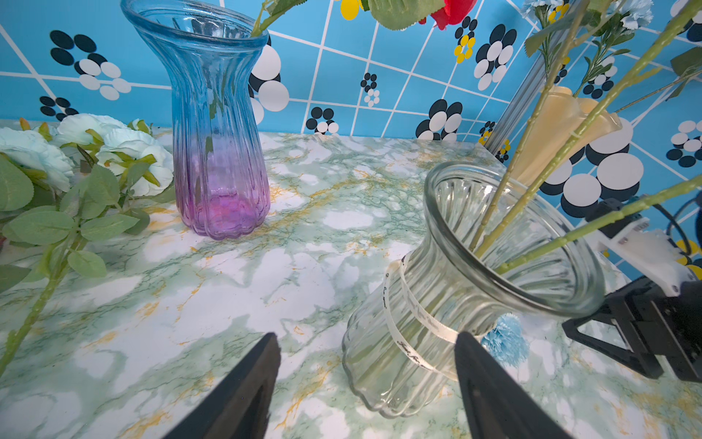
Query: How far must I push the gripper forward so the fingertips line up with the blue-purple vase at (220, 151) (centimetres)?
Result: about 19.1 cm
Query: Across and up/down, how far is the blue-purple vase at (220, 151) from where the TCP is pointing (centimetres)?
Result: 14.9 cm to the left; 2.0 cm up
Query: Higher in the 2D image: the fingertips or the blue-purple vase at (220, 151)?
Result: the blue-purple vase at (220, 151)
